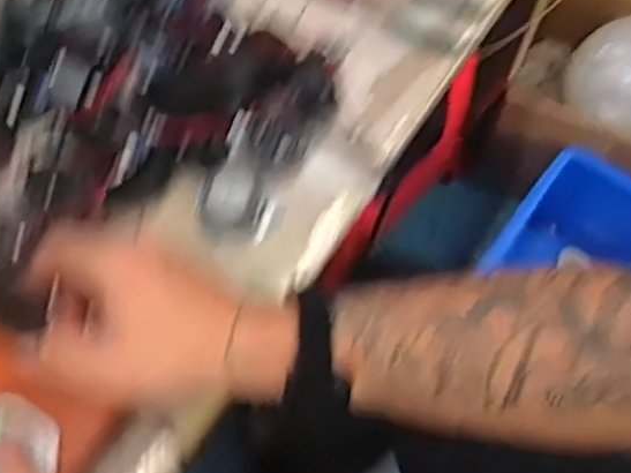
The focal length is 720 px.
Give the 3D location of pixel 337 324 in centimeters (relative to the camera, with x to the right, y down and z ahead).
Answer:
(1.1, 4.6, 39.1)

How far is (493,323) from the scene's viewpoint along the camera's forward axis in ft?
1.254

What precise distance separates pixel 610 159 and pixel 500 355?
0.838 m

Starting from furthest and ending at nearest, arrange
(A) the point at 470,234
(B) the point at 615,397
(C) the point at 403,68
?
(A) the point at 470,234
(C) the point at 403,68
(B) the point at 615,397

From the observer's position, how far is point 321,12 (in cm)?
63.2

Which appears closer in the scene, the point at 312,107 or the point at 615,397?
the point at 615,397

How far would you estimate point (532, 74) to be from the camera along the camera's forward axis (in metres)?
1.406

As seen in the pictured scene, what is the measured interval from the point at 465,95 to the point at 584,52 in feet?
0.831

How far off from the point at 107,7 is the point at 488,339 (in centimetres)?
38.1

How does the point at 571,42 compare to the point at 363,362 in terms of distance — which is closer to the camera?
the point at 363,362

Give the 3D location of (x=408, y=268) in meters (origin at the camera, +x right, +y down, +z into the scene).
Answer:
(0.165, 0.052, 1.317)

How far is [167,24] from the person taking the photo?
0.546 m

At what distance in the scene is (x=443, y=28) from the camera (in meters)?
0.607

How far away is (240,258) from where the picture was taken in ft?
1.823

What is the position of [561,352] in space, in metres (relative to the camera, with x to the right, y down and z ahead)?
(0.120, 0.055, 0.370)

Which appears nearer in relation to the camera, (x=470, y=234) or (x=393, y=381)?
(x=393, y=381)

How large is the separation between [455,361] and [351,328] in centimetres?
5.6

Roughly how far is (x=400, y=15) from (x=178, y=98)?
0.678 feet

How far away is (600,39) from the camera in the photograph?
1.229 m

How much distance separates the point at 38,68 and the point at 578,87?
99.9 cm

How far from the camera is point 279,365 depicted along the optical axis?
39.7cm

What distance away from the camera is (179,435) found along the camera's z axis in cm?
48.9

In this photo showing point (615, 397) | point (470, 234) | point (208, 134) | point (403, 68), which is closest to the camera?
point (615, 397)
